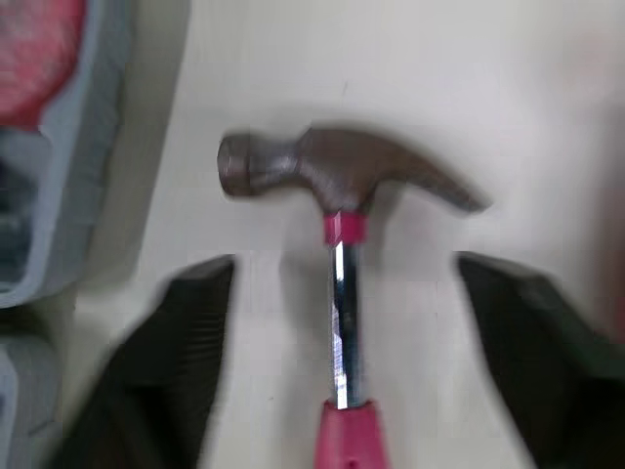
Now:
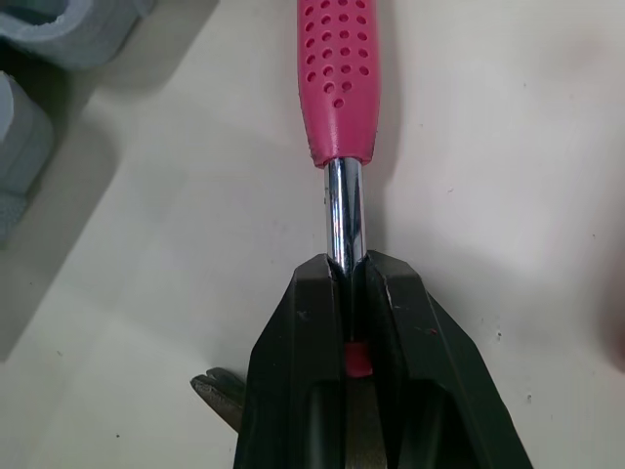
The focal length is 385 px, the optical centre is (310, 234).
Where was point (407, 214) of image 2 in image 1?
[383, 335]
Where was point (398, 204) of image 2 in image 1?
[373, 328]
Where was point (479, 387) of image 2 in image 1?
on the gripper
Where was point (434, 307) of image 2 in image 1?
on the gripper
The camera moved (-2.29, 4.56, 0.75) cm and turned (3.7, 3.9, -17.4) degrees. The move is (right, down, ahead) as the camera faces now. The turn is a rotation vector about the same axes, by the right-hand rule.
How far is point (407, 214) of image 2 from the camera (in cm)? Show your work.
In image 1: (383, 335)
Lens distortion: small
Without the rotation = (383, 335) rotated by (-3.7, -3.9, 17.4) degrees = (320, 374)
Disparity in y = 374 - 214 = 160 px
Pixels from centre = 374 - 234 = 140 px
Depth = (focal length · move down - pixels from centre · move ahead) / disparity = (385 · 4.56 - 140 · 0.75) / 160 = (1755.6 - 105) / 160 = 1650.6 / 160 = 10.3 cm
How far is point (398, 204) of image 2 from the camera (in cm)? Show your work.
In image 1: (373, 328)
Lens distortion: small
Without the rotation = (373, 328) rotated by (-3.7, -3.9, 17.4) degrees = (313, 365)
Disparity in y = 365 - 204 = 161 px
Pixels from centre = 365 - 234 = 131 px
Depth = (focal length · move down - pixels from centre · move ahead) / disparity = (385 · 4.56 - 131 · 0.75) / 161 = (1755.6 - 98.25) / 161 = 1657.35 / 161 = 10.3 cm
